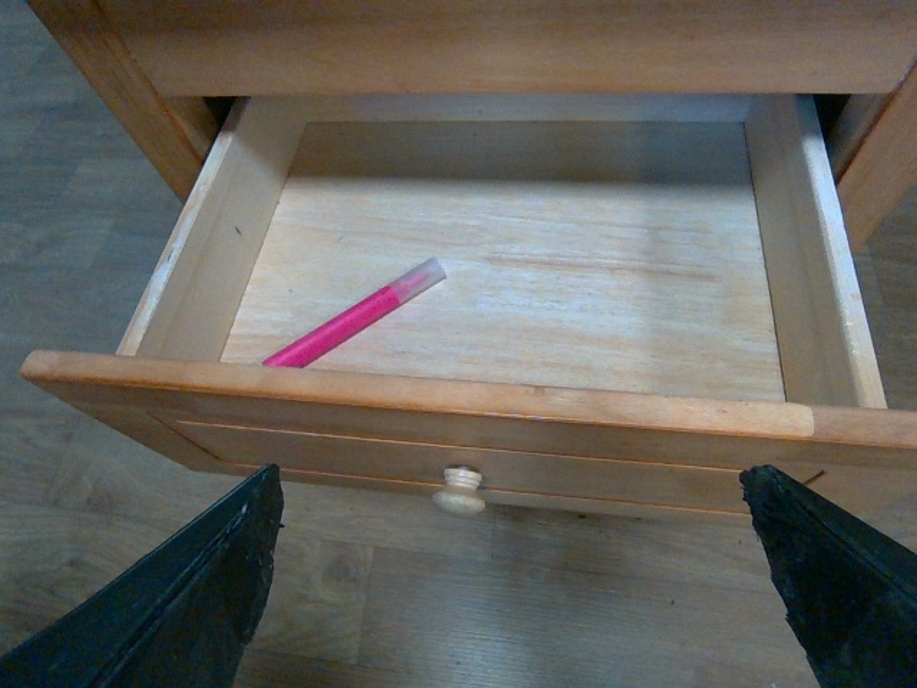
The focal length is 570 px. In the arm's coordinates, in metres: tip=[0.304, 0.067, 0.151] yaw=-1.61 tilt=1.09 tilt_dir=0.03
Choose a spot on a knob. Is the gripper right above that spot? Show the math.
Knob: pixel (460, 498)
Spot straight below the gripper: (536, 664)
Gap right in the picture ≈ -0.027 m
Gap up in the picture ≈ 0.045 m
Picture right, in the arm's axes = (cos(yaw), sin(yaw)) = (cos(-1.61), sin(-1.61)) = (-0.039, -0.999)
Picture up, in the arm's axes = (-sin(yaw), cos(yaw)) = (0.999, -0.039)
Move = gap right · picture right + gap up · picture up = -0.027 · (-0.039, -0.999) + 0.045 · (0.999, -0.039) = (0.046, 0.025) m
Goal = tip + move = (0.304, 0.067) + (0.046, 0.025) = (0.350, 0.092) m
Length of the move = √(0.046² + 0.025²) = 0.052 m
Lined up (within 0.02 m)? 0.052 ≥ 0.02, so no
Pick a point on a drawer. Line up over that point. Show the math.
Drawer: pixel (641, 330)
Spot straight below the gripper: (536, 664)
Gap right in the picture ≈ 0.073 m
Gap up in the picture ≈ 0.152 m
Picture right, in the arm's axes = (cos(yaw), sin(yaw)) = (cos(-1.61), sin(-1.61)) = (-0.039, -0.999)
Picture up, in the arm's axes = (-sin(yaw), cos(yaw)) = (0.999, -0.039)
Move = gap right · picture right + gap up · picture up = 0.073 · (-0.039, -0.999) + 0.152 · (0.999, -0.039) = (0.149, -0.079) m
Goal = tip + move = (0.304, 0.067) + (0.149, -0.079) = (0.453, -0.012) m
Length of the move = √(0.149² + (-0.079)²) = 0.169 m
Lined up to begin with (within 0.02 m)? 0.169 ≥ 0.02, so no
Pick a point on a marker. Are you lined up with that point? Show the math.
Marker: pixel (330, 336)
Spot straight below the gripper: (536, 664)
Gap right in the picture ≈ -0.109 m
Gap up in the picture ≈ 0.153 m
Picture right, in the arm's axes = (cos(yaw), sin(yaw)) = (cos(-1.61), sin(-1.61)) = (-0.039, -0.999)
Picture up, in the arm's axes = (-sin(yaw), cos(yaw)) = (0.999, -0.039)
Move = gap right · picture right + gap up · picture up = -0.109 · (-0.039, -0.999) + 0.153 · (0.999, -0.039) = (0.157, 0.103) m
Goal = tip + move = (0.304, 0.067) + (0.157, 0.103) = (0.461, 0.170) m
Length of the move = √(0.157² + 0.103²) = 0.188 m
Lined up (within 0.02 m)? 0.188 ≥ 0.02, so no
